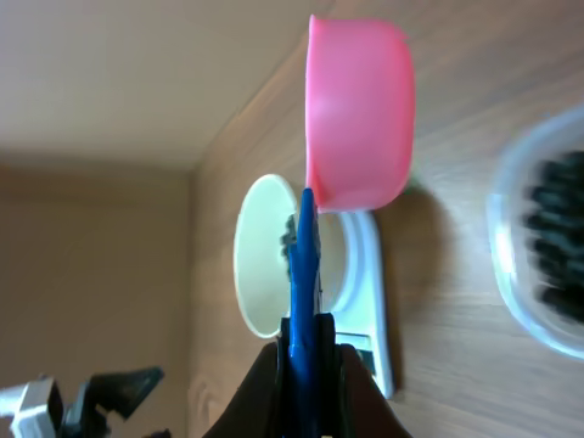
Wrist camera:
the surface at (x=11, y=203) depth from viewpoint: 100.1 cm
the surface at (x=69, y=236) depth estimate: 103.9 cm
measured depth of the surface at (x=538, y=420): 25.1 cm
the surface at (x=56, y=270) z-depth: 101.5 cm
